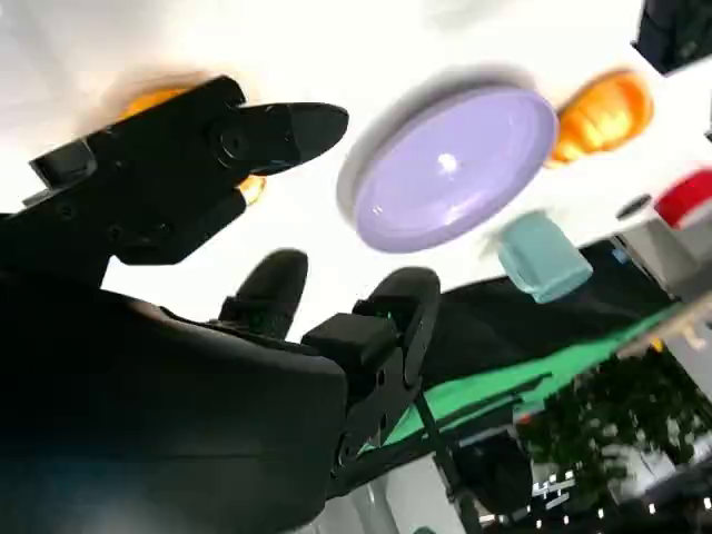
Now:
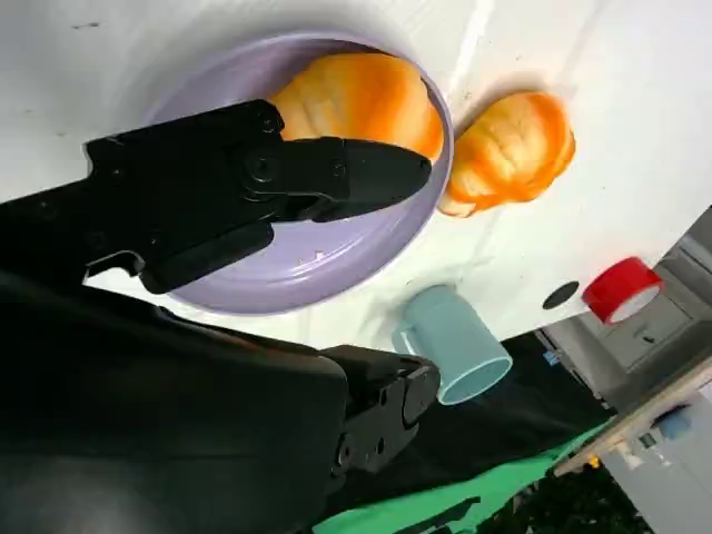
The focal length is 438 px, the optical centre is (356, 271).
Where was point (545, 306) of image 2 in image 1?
[619, 217]
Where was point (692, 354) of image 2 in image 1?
out of view
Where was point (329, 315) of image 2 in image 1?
[452, 242]
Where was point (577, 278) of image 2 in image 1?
[649, 191]
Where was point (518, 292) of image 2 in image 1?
[596, 209]
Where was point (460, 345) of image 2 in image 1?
[551, 259]
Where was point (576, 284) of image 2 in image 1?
[648, 196]
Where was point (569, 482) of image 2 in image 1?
[630, 363]
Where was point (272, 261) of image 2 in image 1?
[426, 215]
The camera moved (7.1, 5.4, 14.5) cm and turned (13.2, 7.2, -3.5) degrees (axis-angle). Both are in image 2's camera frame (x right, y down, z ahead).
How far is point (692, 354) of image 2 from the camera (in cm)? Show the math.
Same point in image 1: out of view, so can't triangulate
Estimated depth ~ 161.2 cm
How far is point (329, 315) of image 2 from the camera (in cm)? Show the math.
Same point in image 1: (452, 242)
Lens distortion: small
Without the rotation = (452, 242) rotated by (-13.2, -7.2, 3.5) degrees = (395, 347)
Shift in x = 395 - 329 = 66 px
Pixels from centre = 395 - 356 = 39 px
Depth = (focal length * move right - pixels from centre * move ahead) / shift = (438 * 7.1 - 39 * 14.5) / 66 = (3109.8 - 565.5) / 66 = 2544.3 / 66 = 38.6 cm
